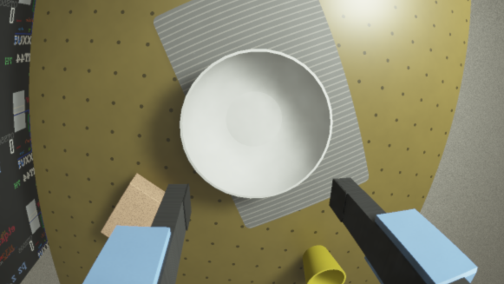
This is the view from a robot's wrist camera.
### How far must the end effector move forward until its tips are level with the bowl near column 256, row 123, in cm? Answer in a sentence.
Ignoring sideways offset, the bowl is ahead of the fingertips along the gripper's axis by 26.2 centimeters.

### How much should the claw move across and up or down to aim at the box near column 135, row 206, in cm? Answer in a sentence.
The planar move that aligns the end effector with the box is 15.3 centimeters left and 14.2 centimeters down.

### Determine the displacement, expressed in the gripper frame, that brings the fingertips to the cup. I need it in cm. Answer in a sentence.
Relative to the jaws and in their own frame, the cup is 14.0 centimeters right, 25.2 centimeters down and 21.7 centimeters forward.

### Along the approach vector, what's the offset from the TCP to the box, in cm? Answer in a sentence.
The approach-axis offset between the TCP and the box is 23.4 centimeters.

